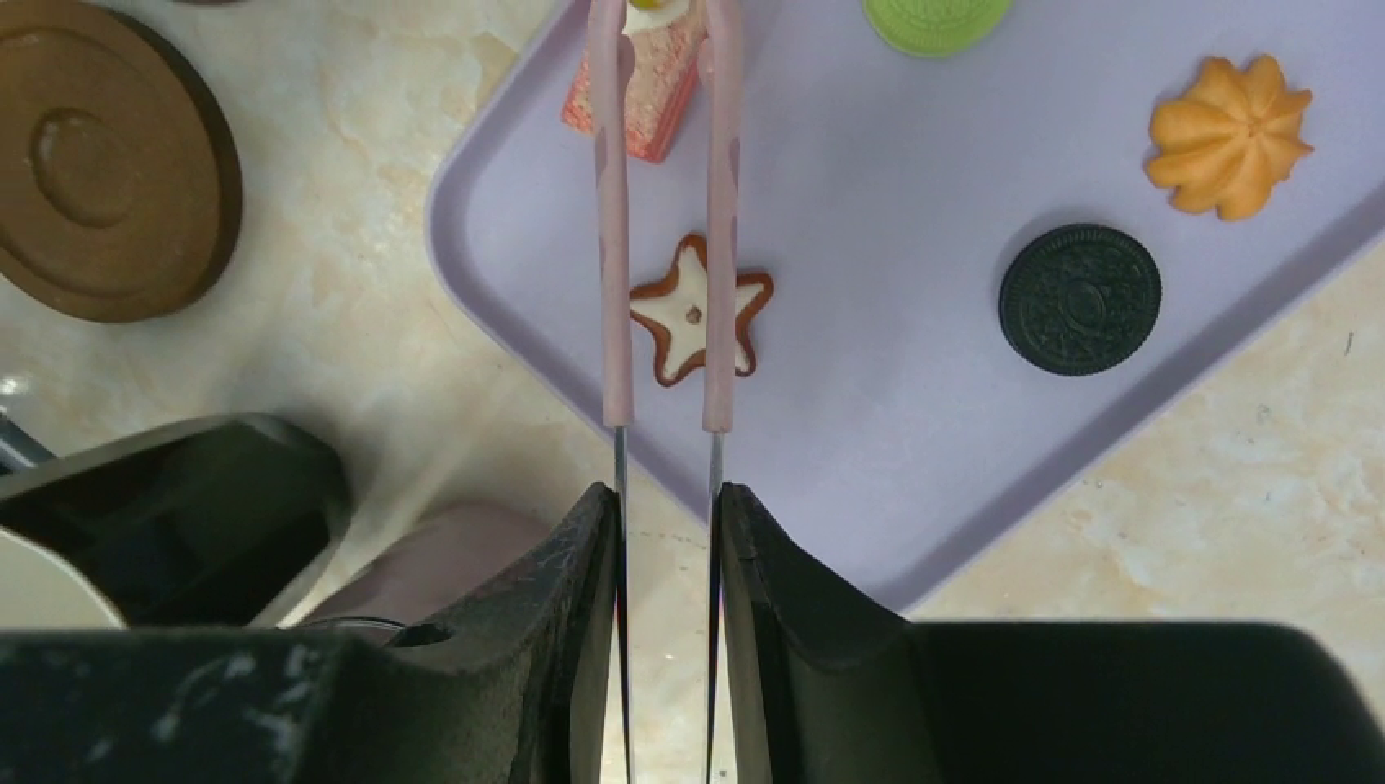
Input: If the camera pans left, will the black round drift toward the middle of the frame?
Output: No
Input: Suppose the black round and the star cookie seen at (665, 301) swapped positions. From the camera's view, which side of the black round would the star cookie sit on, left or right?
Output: Right
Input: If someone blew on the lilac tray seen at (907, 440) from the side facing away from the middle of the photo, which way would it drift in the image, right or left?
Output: Left
